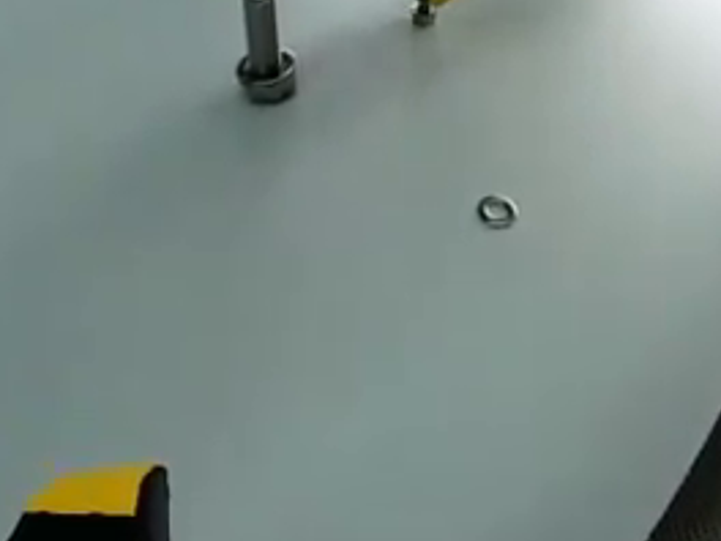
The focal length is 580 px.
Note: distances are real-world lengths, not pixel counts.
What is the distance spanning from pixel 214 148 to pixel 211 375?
0.130 meters

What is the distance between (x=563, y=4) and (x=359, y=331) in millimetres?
328

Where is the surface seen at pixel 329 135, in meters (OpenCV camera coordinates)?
(-0.017, -0.072, 0.303)

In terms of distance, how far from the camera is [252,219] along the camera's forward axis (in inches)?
10.58

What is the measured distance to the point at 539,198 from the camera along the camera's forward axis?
0.278 m

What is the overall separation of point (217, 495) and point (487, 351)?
0.121 meters

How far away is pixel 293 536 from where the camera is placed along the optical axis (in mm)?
188

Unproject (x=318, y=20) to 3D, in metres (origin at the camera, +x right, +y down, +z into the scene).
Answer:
(-0.033, -0.171, 0.372)

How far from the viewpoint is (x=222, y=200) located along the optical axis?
0.276 meters

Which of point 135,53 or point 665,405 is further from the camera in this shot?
point 135,53

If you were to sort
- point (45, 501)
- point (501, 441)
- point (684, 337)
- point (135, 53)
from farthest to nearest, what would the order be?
point (135, 53), point (684, 337), point (501, 441), point (45, 501)

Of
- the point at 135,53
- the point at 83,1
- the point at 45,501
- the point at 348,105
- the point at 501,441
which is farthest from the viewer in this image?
the point at 83,1

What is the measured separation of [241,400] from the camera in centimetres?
21.7

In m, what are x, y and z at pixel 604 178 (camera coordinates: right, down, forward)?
(0.131, -0.048, 0.288)

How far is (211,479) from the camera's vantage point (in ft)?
0.653

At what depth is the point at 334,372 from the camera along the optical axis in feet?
0.738

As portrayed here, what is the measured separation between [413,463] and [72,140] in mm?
256

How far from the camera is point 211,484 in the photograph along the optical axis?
0.198 metres

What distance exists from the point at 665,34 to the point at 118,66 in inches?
16.18

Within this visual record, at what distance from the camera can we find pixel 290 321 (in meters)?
0.238

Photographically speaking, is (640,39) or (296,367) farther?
(640,39)

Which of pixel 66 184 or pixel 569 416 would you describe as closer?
pixel 569 416
